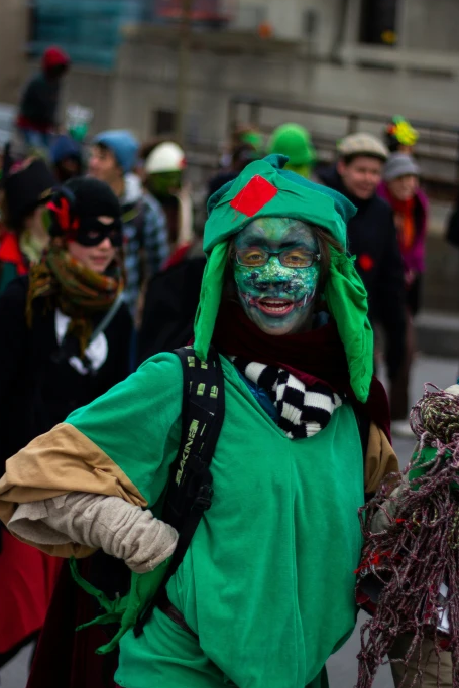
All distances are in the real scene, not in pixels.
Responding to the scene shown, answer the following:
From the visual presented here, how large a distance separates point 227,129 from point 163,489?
23.4m

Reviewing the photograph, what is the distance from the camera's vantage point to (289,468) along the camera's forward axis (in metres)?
3.12

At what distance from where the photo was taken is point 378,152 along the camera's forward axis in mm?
7147

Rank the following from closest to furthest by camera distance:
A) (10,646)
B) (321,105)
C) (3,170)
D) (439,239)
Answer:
1. (10,646)
2. (3,170)
3. (439,239)
4. (321,105)

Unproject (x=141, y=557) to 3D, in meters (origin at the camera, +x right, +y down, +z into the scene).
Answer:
(-0.19, 0.46, 3.02)

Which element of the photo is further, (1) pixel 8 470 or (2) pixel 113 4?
(2) pixel 113 4

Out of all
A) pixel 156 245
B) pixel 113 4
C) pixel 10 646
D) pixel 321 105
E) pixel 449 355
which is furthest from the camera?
pixel 113 4

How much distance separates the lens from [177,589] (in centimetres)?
312

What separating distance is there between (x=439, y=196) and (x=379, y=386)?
1665cm

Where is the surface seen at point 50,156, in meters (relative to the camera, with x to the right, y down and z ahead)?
(-1.25, -1.31, 9.72)

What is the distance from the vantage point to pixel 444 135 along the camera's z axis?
24.0 meters

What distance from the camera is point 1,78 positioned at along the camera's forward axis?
42807 millimetres

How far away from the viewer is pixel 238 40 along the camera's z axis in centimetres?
2985

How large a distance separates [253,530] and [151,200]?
5617 mm

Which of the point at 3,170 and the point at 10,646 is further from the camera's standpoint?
the point at 3,170

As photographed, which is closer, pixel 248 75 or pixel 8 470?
pixel 8 470

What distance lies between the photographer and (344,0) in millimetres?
26226

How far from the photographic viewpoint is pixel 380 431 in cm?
344

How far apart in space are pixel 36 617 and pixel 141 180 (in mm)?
5816

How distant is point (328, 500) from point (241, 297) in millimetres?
536

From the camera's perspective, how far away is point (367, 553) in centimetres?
315

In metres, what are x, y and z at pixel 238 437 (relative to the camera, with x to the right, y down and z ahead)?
(0.02, 0.21, 3.13)

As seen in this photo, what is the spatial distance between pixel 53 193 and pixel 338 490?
230 centimetres
